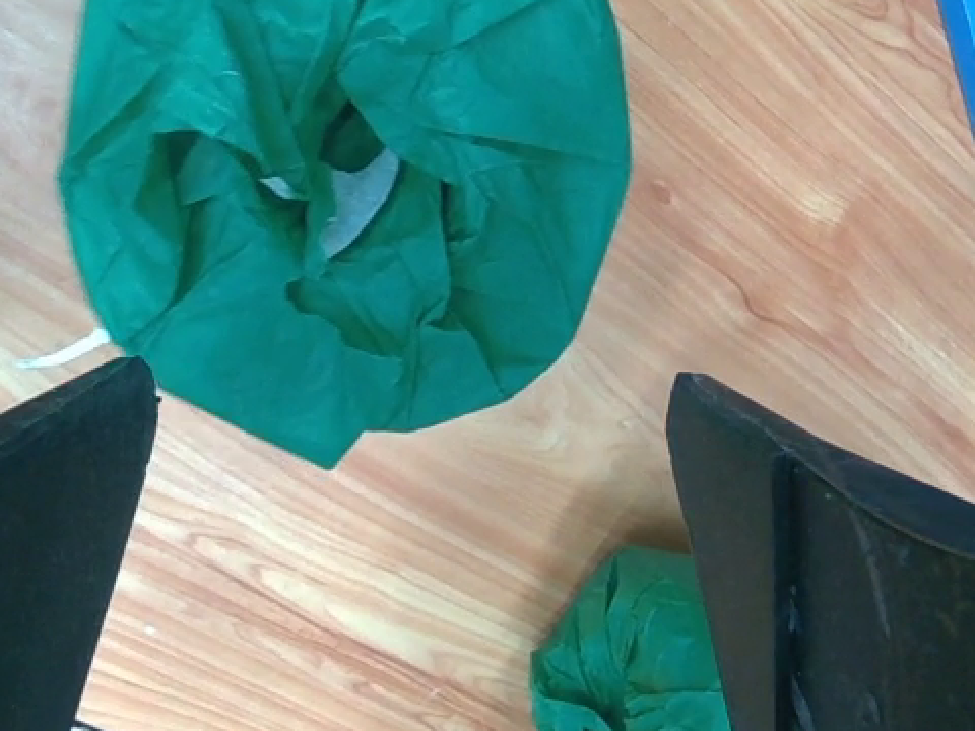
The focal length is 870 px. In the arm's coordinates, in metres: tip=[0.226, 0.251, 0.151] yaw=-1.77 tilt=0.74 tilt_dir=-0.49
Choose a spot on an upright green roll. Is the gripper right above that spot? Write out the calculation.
Upright green roll: pixel (344, 120)
Spot straight below the gripper: (383, 349)
Error right in the image ~ -0.006 m
Error up in the image ~ 0.044 m
Image right, in the arm's axes = (cos(yaw), sin(yaw)) = (cos(-1.77), sin(-1.77)) = (-0.198, -0.980)
Image up, in the arm's axes = (-sin(yaw), cos(yaw)) = (0.980, -0.198)
Move = error right * image right + error up * image up = -0.006 * (-0.198, -0.980) + 0.044 * (0.980, -0.198) = (0.044, -0.003) m
New position = tip + move = (0.226, 0.251) + (0.044, -0.003) = (0.270, 0.248) m
Length of the move = sqrt(0.044**2 + (-0.003)**2) = 0.044 m
Lined up (within 0.02 m)? 0.044 >= 0.02, so no
